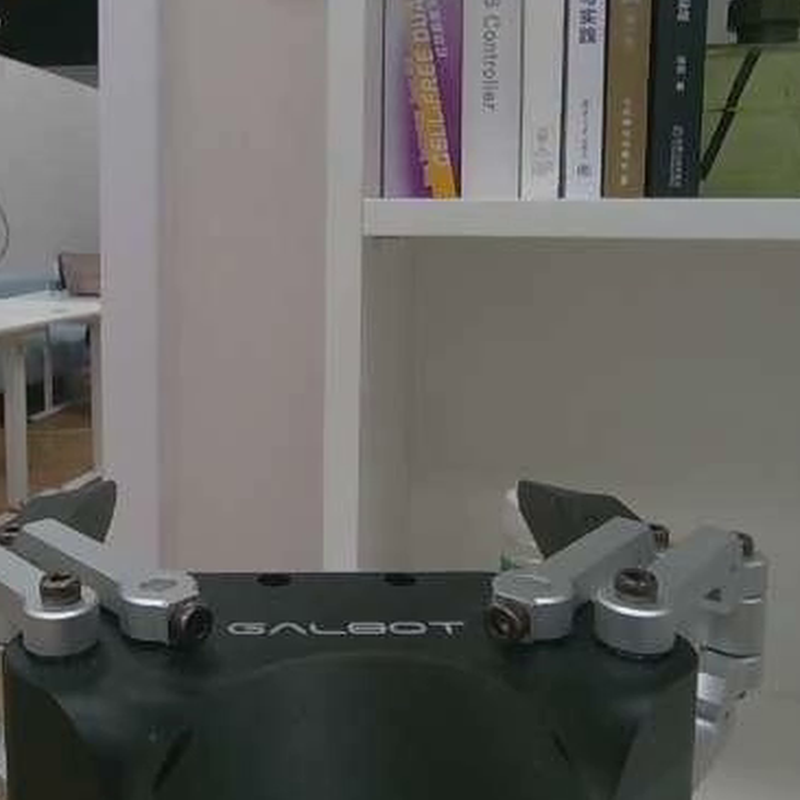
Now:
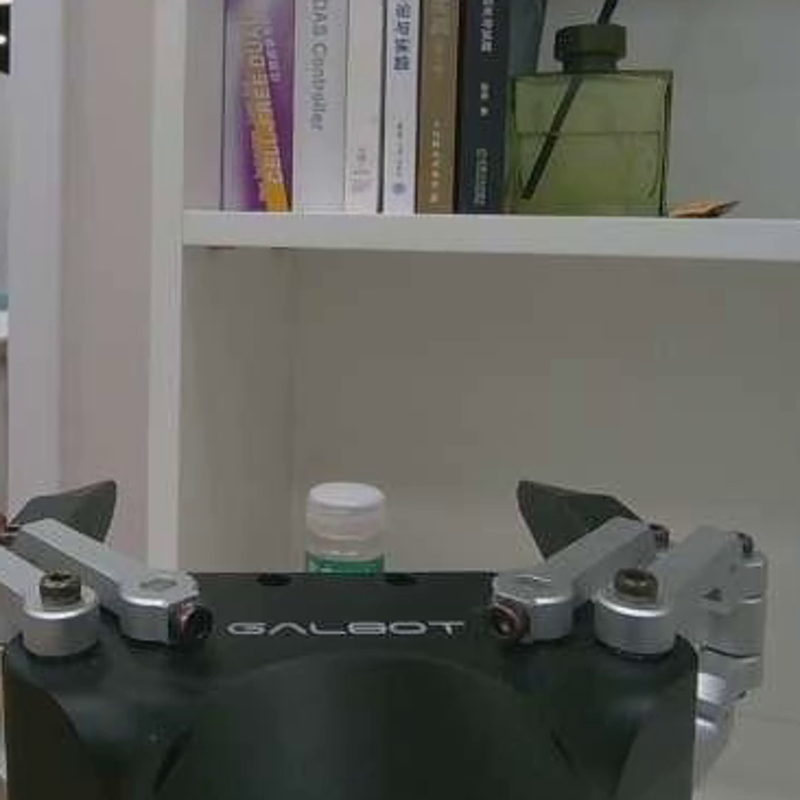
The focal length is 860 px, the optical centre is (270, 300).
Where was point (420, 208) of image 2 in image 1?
[607, 192]
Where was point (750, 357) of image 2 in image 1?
out of view
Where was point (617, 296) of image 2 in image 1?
[763, 279]
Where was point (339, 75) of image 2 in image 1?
[515, 49]
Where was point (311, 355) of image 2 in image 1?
[432, 345]
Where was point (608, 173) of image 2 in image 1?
[791, 151]
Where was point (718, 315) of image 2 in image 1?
out of view
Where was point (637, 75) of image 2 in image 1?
out of view
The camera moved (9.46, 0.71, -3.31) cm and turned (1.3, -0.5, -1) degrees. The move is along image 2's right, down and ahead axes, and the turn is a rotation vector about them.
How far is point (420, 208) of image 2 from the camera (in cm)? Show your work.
In image 1: (607, 192)
Lens distortion: small
Corrected for the turn = (607, 192) rotated by (-1.3, 0.5, 1) degrees = (616, 217)
Shift in x = 616 - 420 = 196 px
Pixels from centre = 616 - 270 = 346 px
Depth = (focal length × move right - pixels from centre × move ahead) / shift = (860 × 9.46 - 346 × (-3.31)) / 196 = (8135.6 - (-1145.26)) / 196 = 9280.86 / 196 = 47.4 cm
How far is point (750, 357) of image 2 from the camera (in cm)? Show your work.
In image 1: out of view, so can't triangulate
Depth by eye ≈ 59.3 cm
